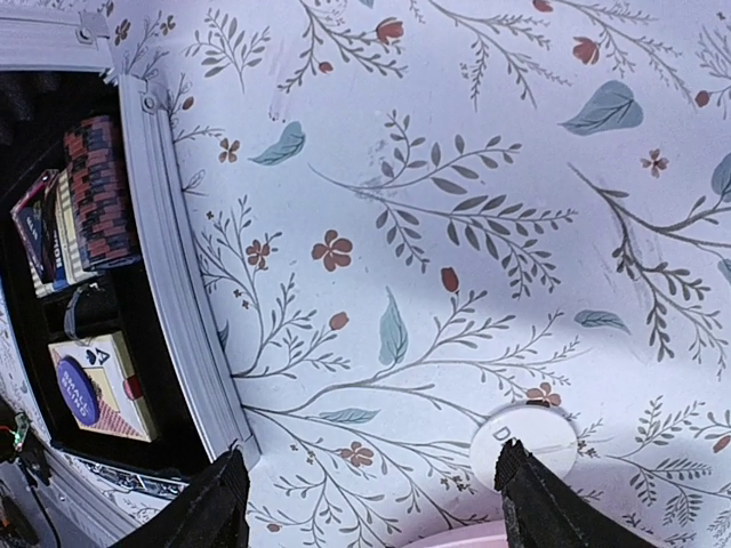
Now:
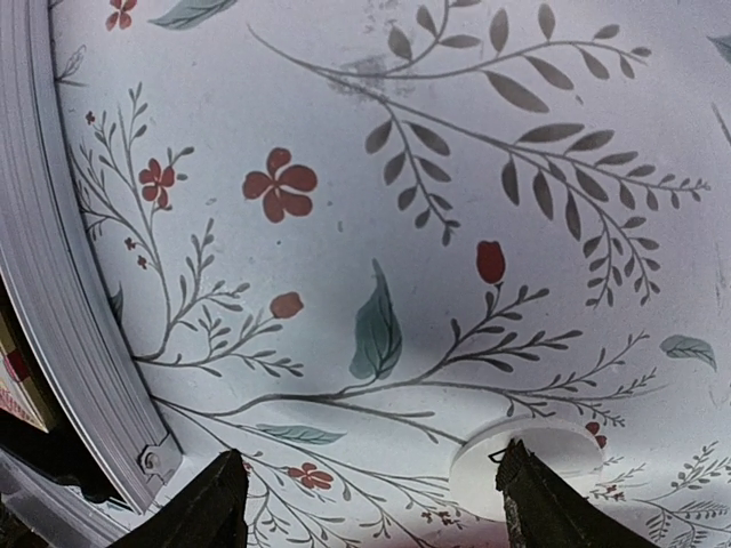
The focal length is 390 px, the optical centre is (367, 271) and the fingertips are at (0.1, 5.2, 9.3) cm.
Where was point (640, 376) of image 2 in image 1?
[567, 343]
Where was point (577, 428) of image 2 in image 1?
[535, 390]
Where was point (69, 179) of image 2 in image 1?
[193, 254]
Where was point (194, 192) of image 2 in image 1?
[282, 258]
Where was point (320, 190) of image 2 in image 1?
[354, 251]
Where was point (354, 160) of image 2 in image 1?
[371, 233]
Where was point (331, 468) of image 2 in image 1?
[372, 443]
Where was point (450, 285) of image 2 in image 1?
[429, 296]
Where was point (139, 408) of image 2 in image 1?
[232, 415]
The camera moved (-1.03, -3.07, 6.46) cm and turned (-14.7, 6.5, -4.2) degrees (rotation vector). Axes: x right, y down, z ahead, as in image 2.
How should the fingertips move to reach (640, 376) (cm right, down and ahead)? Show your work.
Match in image 1: (567, 343)
Lens distortion: too large to triangulate
Estimated depth ≈ 8.1 cm
Right of the camera ≈ 7.0 cm
Down from the camera ≈ 2.7 cm
From the fingertips = (right, down, depth) − fingertips = (7.0, 2.7, 8.1) − (0.1, 5.2, 9.3) = (6.9, -2.5, -1.2) cm
Would the fingertips close on that exact spot? no
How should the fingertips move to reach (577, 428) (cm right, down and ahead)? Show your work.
Match in image 1: (535, 390)
Lens distortion: large, but it has little effect on this depth
Without the rotation = (535, 390) rotated by (14.7, -6.5, 4.2) degrees = (474, 293)
Shift in y = 293 − 428 = -135 px
Pixels from centre = 293 − 271 = 22 px
Depth = (focal length × move down − pixels from centre × move ahead) / shift = (390 × (-3.07) − 22 × 6.46) / (-135) = (-1197.3 − 142.12) / (-135) = -1339.42 / (-135) = 9.9 cm
Right of the camera ≈ 6.3 cm
Down from the camera ≈ 4.7 cm
From the fingertips = (right, down, depth) − fingertips = (6.3, 4.7, 9.9) − (0.1, 5.2, 9.3) = (6.2, -0.5, 0.6) cm
Would the fingertips close on that exact spot? no
